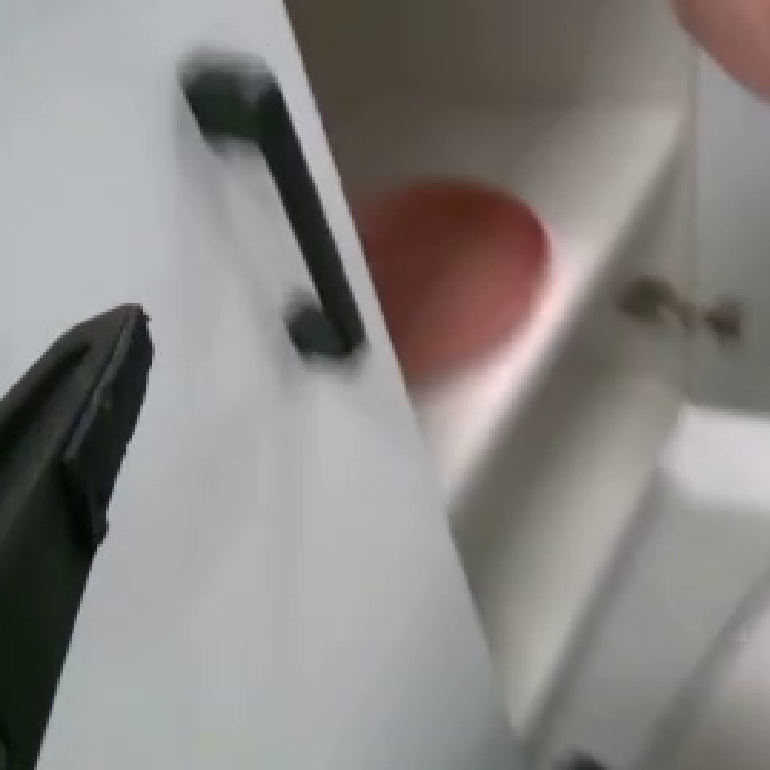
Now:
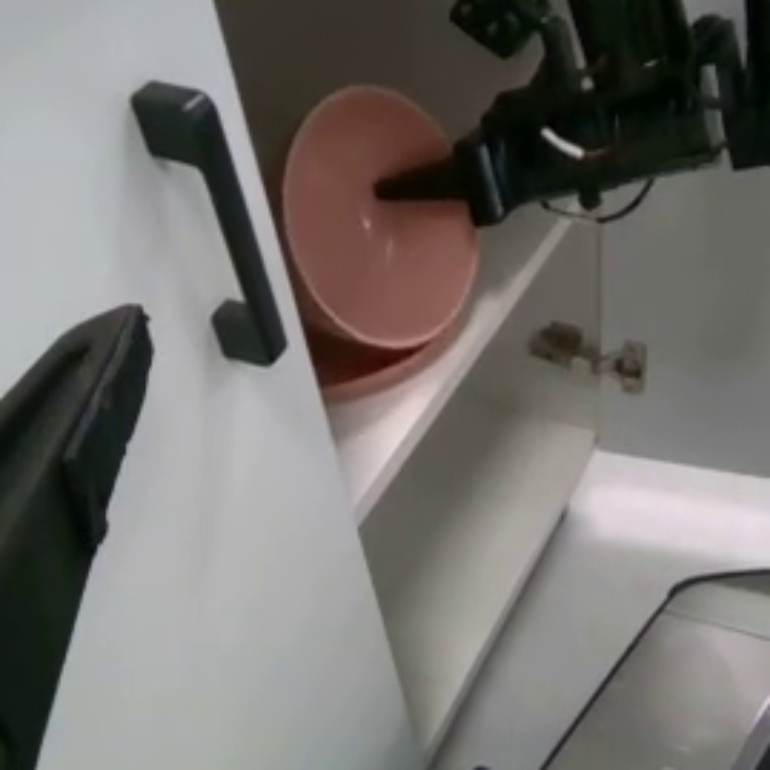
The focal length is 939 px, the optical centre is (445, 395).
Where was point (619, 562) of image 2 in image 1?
[714, 525]
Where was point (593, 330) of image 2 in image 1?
[685, 283]
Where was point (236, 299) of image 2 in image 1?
[306, 288]
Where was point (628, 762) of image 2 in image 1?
[741, 749]
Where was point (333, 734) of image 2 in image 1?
[429, 729]
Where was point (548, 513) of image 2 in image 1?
[637, 476]
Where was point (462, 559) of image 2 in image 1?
[551, 529]
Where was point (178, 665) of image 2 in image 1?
[266, 678]
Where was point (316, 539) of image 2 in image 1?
[404, 533]
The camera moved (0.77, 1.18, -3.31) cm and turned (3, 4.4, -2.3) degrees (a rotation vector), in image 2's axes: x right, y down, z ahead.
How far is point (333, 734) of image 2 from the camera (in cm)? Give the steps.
In image 1: (429, 729)
Lens distortion: small
With the camera's turn undone = (429, 729) rotated by (-3, -4.4, 2.3) degrees = (341, 785)
Disparity in y = 785 - 734 = 51 px
Pixels from centre = 785 - 395 = 390 px
Depth = (focal length * move down - pixels from centre * move ahead) / disparity = (939 * 1.18 - 390 * (-3.31)) / 51 = (1108.02 - (-1290.9)) / 51 = 2398.92 / 51 = 47.0 cm
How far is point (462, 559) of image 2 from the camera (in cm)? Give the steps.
In image 1: (551, 529)
Lens distortion: small
With the camera's turn undone = (551, 529) rotated by (-3, -4.4, 2.3) degrees = (473, 581)
Disparity in y = 581 - 559 = 22 px
Pixels from centre = 581 - 395 = 186 px
Depth = (focal length * move down - pixels from centre * move ahead) / disparity = (939 * 1.18 - 186 * (-3.31)) / 22 = (1108.02 - (-615.66)) / 22 = 1723.68 / 22 = 78.3 cm
